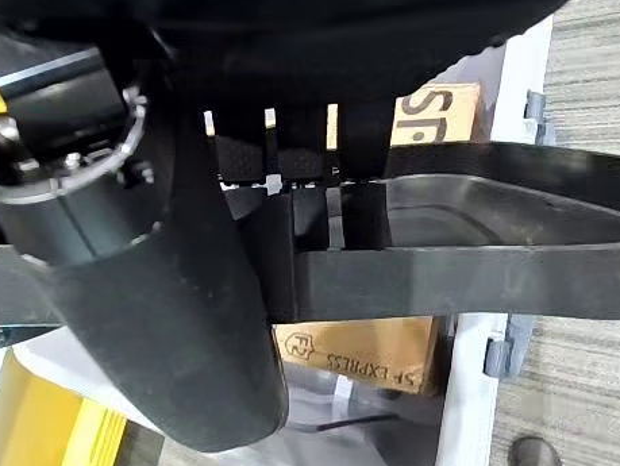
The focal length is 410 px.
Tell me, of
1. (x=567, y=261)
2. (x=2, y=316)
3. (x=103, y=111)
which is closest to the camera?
(x=103, y=111)

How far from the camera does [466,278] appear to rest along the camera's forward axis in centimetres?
9.4

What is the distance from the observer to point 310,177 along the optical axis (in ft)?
0.44

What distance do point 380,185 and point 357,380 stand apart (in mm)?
233

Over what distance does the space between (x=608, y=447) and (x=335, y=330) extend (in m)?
0.48

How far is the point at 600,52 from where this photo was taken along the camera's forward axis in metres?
0.78

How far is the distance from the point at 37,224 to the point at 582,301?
4.37 inches

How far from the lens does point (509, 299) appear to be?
9.9 centimetres

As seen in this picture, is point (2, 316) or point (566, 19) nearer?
point (2, 316)

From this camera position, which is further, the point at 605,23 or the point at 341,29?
the point at 605,23

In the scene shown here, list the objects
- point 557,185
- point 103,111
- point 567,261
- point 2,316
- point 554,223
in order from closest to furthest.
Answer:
1. point 103,111
2. point 567,261
3. point 2,316
4. point 554,223
5. point 557,185

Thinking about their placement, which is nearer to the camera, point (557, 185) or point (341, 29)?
point (341, 29)

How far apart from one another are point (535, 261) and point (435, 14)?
63 millimetres

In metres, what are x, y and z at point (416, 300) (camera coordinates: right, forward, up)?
(0.024, 0.094, -0.015)

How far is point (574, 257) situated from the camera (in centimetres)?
9.5

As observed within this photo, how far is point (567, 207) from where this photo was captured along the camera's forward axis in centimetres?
16.0

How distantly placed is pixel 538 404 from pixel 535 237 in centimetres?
58.4

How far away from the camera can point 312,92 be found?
3.04 inches

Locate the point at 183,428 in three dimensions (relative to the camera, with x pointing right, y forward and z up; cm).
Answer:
(-2.3, 7.0, -3.6)

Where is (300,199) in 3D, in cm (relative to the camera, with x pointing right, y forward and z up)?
(-0.3, 13.4, 1.1)

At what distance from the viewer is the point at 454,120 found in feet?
1.22

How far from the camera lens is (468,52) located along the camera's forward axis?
0.213ft

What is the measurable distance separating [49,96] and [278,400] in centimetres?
6.5
